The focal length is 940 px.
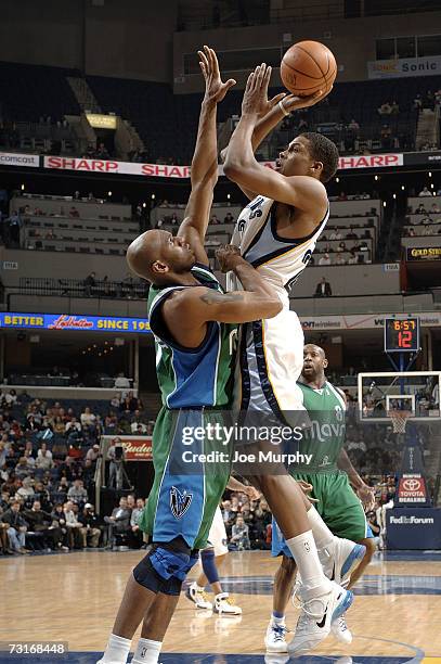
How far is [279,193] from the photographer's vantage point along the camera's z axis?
502 cm

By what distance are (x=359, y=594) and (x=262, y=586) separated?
1.80 meters

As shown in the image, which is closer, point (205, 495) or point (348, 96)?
point (205, 495)

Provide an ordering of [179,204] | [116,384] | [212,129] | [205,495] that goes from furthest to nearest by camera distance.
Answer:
[179,204], [116,384], [212,129], [205,495]

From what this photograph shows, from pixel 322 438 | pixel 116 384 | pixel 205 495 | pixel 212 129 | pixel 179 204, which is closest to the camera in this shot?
pixel 205 495

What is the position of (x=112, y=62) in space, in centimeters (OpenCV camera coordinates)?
(-484, -1203, 4203)

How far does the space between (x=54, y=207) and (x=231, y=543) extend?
19565 millimetres

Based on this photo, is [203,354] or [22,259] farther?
[22,259]

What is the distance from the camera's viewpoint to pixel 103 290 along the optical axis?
33375 mm

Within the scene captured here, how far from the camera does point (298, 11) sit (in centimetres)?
4178

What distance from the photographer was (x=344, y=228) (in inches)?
1407

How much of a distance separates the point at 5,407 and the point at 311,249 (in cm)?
2337

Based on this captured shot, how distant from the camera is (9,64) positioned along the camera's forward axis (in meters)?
40.3

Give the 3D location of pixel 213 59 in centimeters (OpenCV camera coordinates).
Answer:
(-4, -161, 556)

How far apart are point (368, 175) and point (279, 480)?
108 ft

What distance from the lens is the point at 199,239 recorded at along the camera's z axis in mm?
5547

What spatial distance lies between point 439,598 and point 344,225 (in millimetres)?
26378

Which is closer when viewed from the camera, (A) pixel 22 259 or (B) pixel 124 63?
(A) pixel 22 259

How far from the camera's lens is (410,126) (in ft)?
125

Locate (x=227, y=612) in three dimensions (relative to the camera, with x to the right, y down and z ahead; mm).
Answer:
(63, 2716, 9117)

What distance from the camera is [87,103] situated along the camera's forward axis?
40.3m

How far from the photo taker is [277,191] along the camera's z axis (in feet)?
16.4

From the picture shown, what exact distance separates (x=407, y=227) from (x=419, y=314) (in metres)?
4.86
